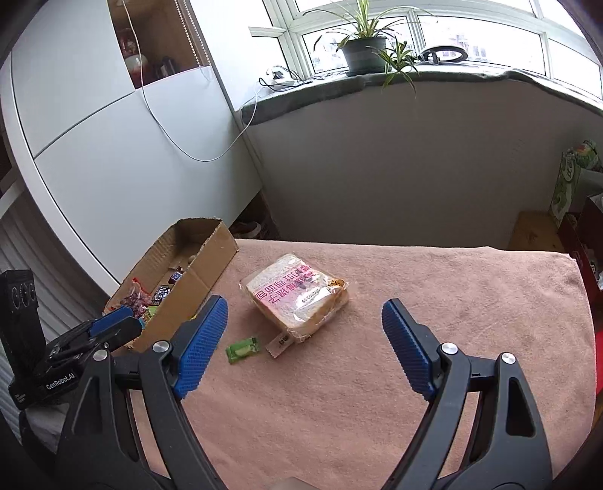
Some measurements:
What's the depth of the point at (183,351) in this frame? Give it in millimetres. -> It's roughly 69 mm from the lens.
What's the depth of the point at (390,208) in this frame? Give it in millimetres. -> It's roughly 747 mm from the lens.
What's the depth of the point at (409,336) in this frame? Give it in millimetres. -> It's roughly 79 mm from the lens.
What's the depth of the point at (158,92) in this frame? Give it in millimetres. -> It's roughly 443 mm from the lens.
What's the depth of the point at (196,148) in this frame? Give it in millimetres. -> It's roughly 599 mm from the lens.
